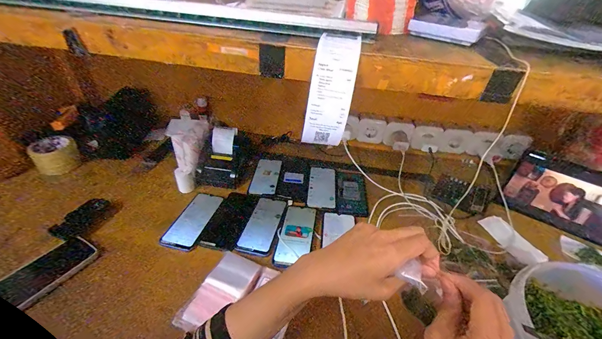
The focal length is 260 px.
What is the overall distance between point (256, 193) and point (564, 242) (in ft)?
2.470

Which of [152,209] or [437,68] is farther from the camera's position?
[152,209]

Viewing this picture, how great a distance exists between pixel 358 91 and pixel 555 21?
40.1 centimetres

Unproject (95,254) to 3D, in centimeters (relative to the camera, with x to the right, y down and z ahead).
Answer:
(-39.6, 16.4, 51.0)

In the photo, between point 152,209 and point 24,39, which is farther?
point 152,209

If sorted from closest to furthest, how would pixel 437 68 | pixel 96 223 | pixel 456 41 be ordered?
pixel 437 68 → pixel 456 41 → pixel 96 223

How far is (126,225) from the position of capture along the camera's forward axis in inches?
23.51

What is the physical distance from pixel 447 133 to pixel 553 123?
0.239 meters

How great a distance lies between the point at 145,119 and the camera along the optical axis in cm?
77.8

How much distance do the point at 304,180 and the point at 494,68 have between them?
1.610ft

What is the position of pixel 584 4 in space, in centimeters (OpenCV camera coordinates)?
(40.1, -23.3, 37.3)

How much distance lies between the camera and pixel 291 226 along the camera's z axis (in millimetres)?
594

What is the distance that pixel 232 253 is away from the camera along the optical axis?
52.2 cm

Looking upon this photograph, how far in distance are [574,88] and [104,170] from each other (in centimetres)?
96.2

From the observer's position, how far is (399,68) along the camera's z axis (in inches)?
13.48

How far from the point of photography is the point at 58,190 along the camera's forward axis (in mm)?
681

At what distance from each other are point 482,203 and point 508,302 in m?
0.445

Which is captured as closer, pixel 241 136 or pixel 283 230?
pixel 283 230

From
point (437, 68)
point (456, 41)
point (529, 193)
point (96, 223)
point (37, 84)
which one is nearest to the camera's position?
point (437, 68)

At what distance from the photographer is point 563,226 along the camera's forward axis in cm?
64.9

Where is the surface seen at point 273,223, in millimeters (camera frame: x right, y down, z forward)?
(-63, 122, 601)

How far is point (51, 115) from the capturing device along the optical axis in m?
0.613

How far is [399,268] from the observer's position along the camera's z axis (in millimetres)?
266
